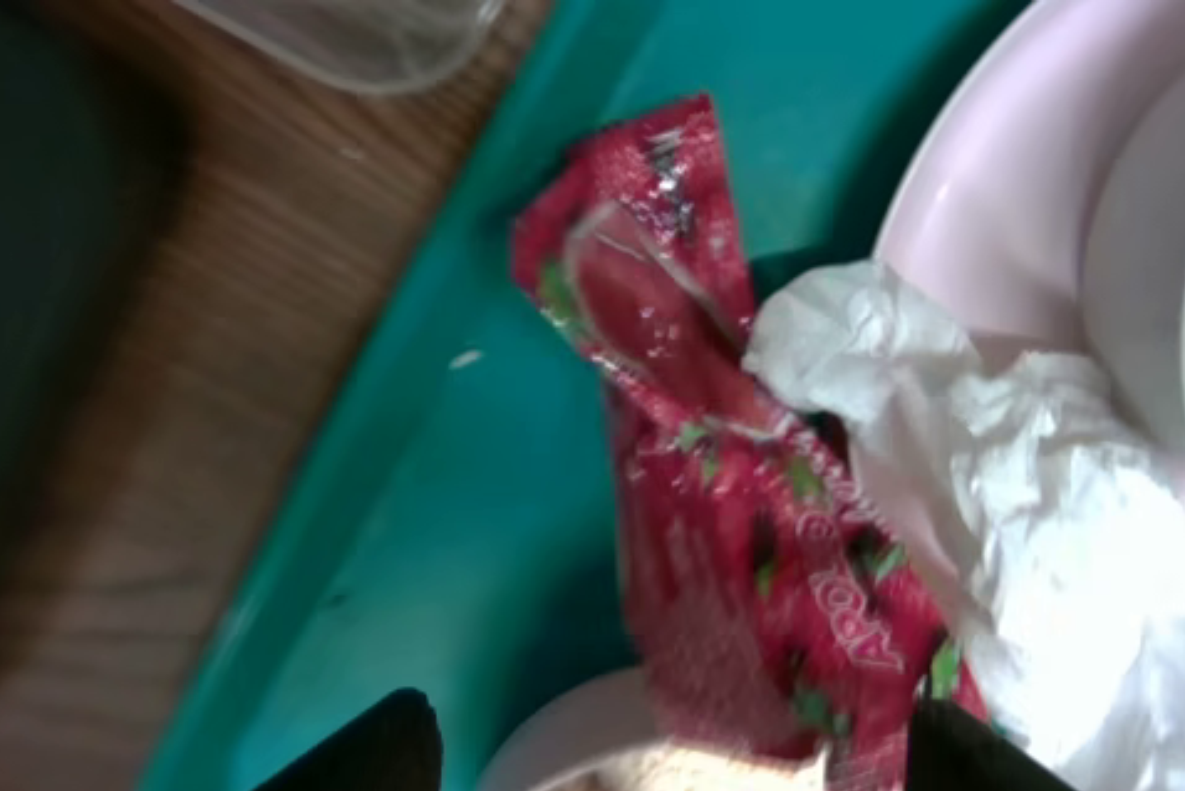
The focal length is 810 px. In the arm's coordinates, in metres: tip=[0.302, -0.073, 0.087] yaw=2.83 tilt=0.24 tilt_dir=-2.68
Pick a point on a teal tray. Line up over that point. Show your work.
Teal tray: pixel (430, 583)
Going straight down, the gripper lands at: (610, 510)
Offset right in the image ≈ -0.039 m
Offset up in the image ≈ -0.024 m
Image right, in the arm's axes = (cos(yaw), sin(yaw)) = (cos(2.83), sin(2.83)) = (-0.952, 0.307)
Image up, in the arm's axes = (-sin(yaw), cos(yaw)) = (-0.307, -0.952)
Move = offset right × image right + offset up × image up = -0.039 × (-0.952, 0.307) + (-0.024) × (-0.307, -0.952) = (0.044, 0.011) m
Goal = tip + move = (0.302, -0.073) + (0.044, 0.011) = (0.346, -0.062) m
Distance to move = √(0.044² + 0.011²) = 0.045 m
Lined up before moving (within 0.02 m)? 0.045 ≥ 0.02, so no
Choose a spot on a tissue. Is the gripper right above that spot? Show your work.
Tissue: pixel (1035, 512)
Going straight down, the gripper lands at: (610, 510)
Offset right in the image ≈ 0.073 m
Offset up in the image ≈ 0.009 m
Image right, in the arm's axes = (cos(yaw), sin(yaw)) = (cos(2.83), sin(2.83)) = (-0.952, 0.307)
Image up, in the arm's axes = (-sin(yaw), cos(yaw)) = (-0.307, -0.952)
Move = offset right × image right + offset up × image up = 0.073 × (-0.952, 0.307) + 0.009 × (-0.307, -0.952) = (-0.072, 0.014) m
Goal = tip + move = (0.302, -0.073) + (-0.072, 0.014) = (0.230, -0.059) m
Distance to move = √((-0.072)² + 0.014²) = 0.073 m
Lined up (within 0.02 m)? 0.073 ≥ 0.02, so no
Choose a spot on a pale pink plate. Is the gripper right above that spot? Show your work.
Pale pink plate: pixel (985, 224)
Going straight down, the gripper lands at: (610, 510)
Offset right in the image ≈ 0.083 m
Offset up in the image ≈ 0.057 m
Image right, in the arm's axes = (cos(yaw), sin(yaw)) = (cos(2.83), sin(2.83)) = (-0.952, 0.307)
Image up, in the arm's axes = (-sin(yaw), cos(yaw)) = (-0.307, -0.952)
Move = offset right × image right + offset up × image up = 0.083 × (-0.952, 0.307) + 0.057 × (-0.307, -0.952) = (-0.097, -0.029) m
Goal = tip + move = (0.302, -0.073) + (-0.097, -0.029) = (0.205, -0.102) m
Distance to move = √((-0.097)² + (-0.029)²) = 0.101 m
Lined up (within 0.02 m)? 0.101 ≥ 0.02, so no
